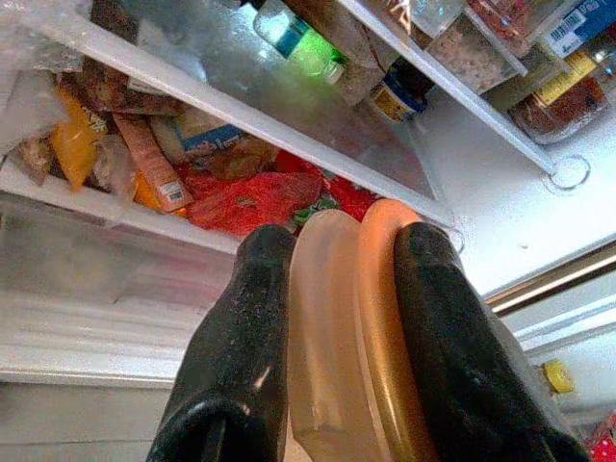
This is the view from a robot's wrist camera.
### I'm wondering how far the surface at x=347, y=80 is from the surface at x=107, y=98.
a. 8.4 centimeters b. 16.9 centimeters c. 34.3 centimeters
c. 34.3 centimeters

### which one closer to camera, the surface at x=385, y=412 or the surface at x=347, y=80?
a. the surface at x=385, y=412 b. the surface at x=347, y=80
a. the surface at x=385, y=412

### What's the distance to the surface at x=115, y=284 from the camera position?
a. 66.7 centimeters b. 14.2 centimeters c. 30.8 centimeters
a. 66.7 centimeters

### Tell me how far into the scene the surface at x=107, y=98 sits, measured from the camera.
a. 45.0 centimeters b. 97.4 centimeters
a. 45.0 centimeters

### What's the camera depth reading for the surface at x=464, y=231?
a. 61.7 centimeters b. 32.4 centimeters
a. 61.7 centimeters

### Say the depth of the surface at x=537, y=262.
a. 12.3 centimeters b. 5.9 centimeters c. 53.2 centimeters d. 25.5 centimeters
c. 53.2 centimeters

